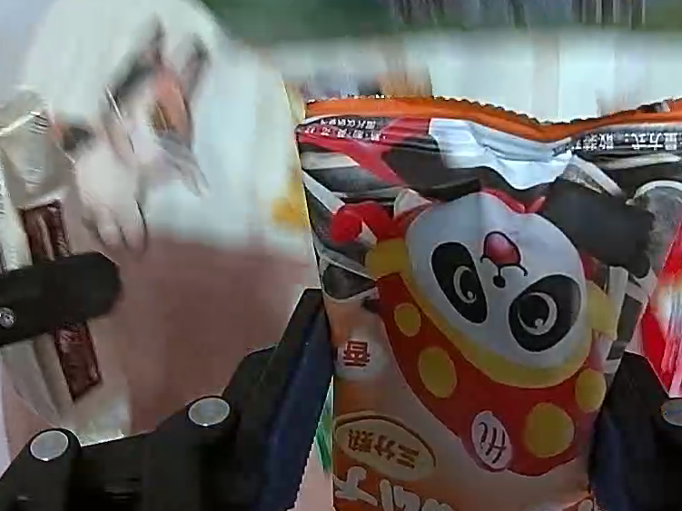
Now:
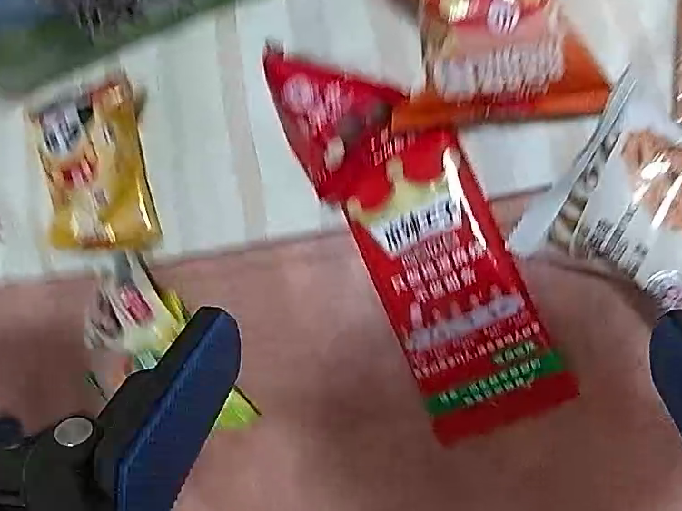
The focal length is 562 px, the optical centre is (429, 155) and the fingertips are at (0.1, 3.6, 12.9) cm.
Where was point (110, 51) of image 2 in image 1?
[394, 33]
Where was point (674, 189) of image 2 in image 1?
out of view
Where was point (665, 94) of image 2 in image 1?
out of view
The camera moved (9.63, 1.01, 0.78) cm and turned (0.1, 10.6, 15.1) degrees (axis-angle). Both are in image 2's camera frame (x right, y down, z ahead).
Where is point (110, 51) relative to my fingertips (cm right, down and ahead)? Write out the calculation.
Same point in image 1: (394, 33)
Lens distortion: too large to triangulate
Depth by eye ≈ 28.4 cm
Right of the camera ≈ -18.5 cm
Down from the camera ≈ -6.1 cm
Offset = (right, down, depth) - fingertips = (-18.5, -6.1, 28.4) - (0.1, 3.6, 12.9) = (-18.6, -9.7, 15.5) cm
Between the fingers? no
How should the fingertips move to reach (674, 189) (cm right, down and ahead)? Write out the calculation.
Same point in image 1: out of view, so can't triangulate
Depth by eye ≈ 21.0 cm
Right of the camera ≈ 9.8 cm
Down from the camera ≈ 1.3 cm
Offset = (right, down, depth) - fingertips = (9.8, 1.3, 21.0) - (0.1, 3.6, 12.9) = (9.7, -2.3, 8.1) cm
Between the fingers? no
